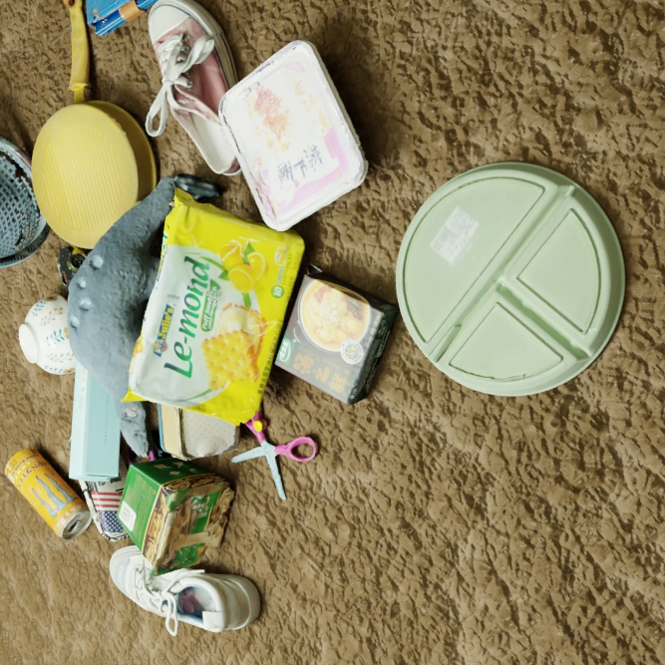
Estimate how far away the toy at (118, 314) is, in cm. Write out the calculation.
Endpoints: (167, 177), (137, 456)
Real span ~ 35.0 cm
Span in pixels = sqrt((167 - 137)**2 + (456 - 177)**2) = 281 px
Focal length ~ 910 px
Depth = focal length * real span / span in pixels = 910 * 35.0 / 281 = 113.3 cm
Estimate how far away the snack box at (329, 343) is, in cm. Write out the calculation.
Endpoints: (362, 290), (323, 392)
Real span ~ 12.0 cm
Span in pixels = sqrt((362 - 323)**2 + (392 - 290)**2) = 109 px
Depth = focal length * real span / span in pixels = 910 * 12.0 / 109 = 100.2 cm
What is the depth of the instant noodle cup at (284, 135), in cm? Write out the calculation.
Endpoints: (260, 64), (327, 206)
Real span ~ 17.1 cm
Span in pixels = sqrt((327 - 260)**2 + (206 - 64)**2) = 157 px
Depth = focal length * real span / span in pixels = 910 * 17.1 / 157 = 99.1 cm
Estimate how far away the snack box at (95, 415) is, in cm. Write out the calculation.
Endpoints: (80, 364), (75, 479)
Real span ~ 15.2 cm
Span in pixels = sqrt((80 - 75)**2 + (479 - 364)**2) = 115 px
Depth = focal length * real span / span in pixels = 910 * 15.2 / 115 = 120.3 cm
